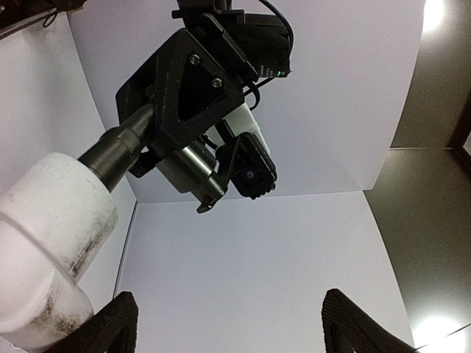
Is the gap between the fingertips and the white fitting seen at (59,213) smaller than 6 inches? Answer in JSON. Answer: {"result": true}
